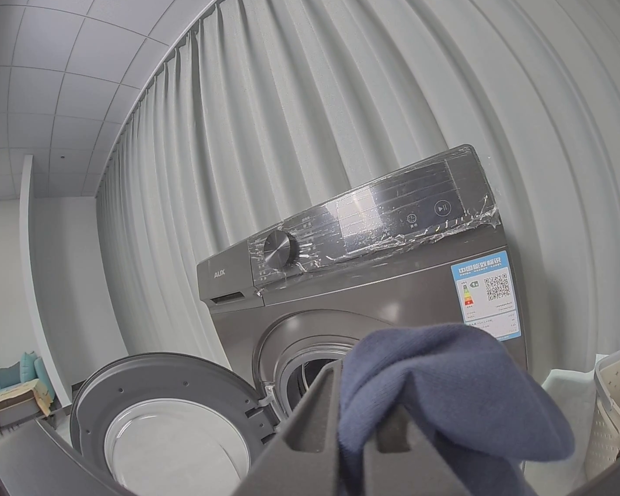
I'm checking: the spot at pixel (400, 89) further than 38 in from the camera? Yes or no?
No.
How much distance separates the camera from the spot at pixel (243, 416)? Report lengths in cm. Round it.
41 cm.
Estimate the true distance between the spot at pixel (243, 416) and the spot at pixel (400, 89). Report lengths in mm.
1067 mm.
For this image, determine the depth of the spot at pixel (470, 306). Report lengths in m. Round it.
0.22 m.
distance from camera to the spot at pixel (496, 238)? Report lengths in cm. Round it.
20 cm.
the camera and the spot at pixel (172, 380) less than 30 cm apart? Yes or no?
No.
